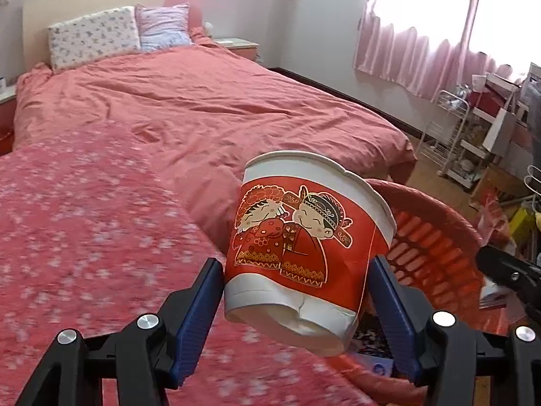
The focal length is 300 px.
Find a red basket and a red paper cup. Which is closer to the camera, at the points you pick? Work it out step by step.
Red basket: at (437, 245), depth ≈ 38.0 cm
Red paper cup: at (308, 245), depth ≈ 10.5 cm
Comparison: 10.5 < 38.0
Closer to the camera: red paper cup
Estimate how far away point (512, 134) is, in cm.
141.6
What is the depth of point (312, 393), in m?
0.161
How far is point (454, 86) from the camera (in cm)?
192.3
